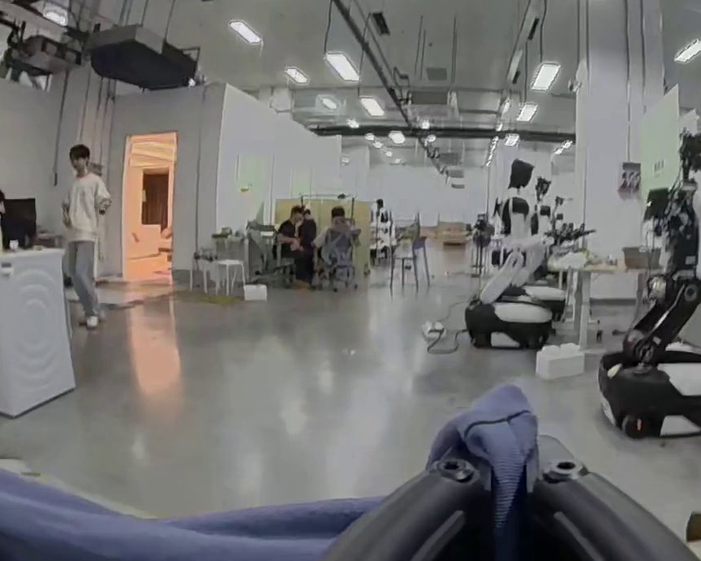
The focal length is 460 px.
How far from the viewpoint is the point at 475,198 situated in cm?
730.8

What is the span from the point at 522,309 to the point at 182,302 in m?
4.245

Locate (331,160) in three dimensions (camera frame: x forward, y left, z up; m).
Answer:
(7.950, 0.389, 2.053)

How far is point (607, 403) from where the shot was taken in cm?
201.6

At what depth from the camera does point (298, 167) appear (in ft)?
26.445

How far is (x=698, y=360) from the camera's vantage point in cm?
193.9

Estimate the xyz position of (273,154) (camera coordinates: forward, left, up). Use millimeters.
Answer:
(8256, 1466, 2212)

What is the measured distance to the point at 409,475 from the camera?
6.086 ft

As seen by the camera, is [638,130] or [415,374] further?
[638,130]

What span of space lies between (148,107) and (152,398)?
6176 mm

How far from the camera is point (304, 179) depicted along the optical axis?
316.25 inches

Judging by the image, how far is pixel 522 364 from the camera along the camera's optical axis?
3202 mm

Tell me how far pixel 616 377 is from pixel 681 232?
78.9 centimetres

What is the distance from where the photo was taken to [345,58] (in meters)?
7.022

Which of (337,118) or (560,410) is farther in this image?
(337,118)

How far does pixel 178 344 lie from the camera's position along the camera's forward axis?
396.1 centimetres

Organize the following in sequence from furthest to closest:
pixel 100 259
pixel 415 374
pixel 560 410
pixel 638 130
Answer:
pixel 100 259, pixel 638 130, pixel 415 374, pixel 560 410

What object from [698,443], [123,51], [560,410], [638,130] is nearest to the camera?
[698,443]

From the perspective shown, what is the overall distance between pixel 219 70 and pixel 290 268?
4396mm

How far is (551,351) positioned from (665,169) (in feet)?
5.623

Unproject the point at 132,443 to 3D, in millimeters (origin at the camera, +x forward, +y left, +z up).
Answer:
(2125, 1131, -786)

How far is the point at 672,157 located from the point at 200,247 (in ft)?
21.216

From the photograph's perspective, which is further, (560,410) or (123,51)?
(123,51)
